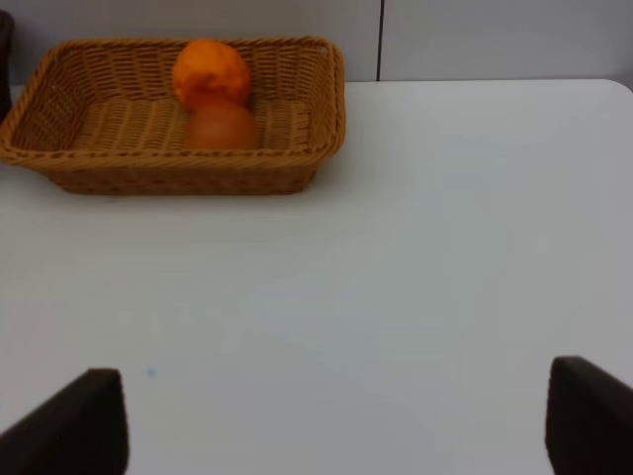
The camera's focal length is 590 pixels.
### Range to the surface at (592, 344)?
Around 0.437 m.

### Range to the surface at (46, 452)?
Around 0.090 m.

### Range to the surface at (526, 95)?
Around 0.653 m.

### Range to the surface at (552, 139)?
Around 0.601 m.

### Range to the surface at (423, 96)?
Around 0.658 m.

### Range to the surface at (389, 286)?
Around 0.477 m.

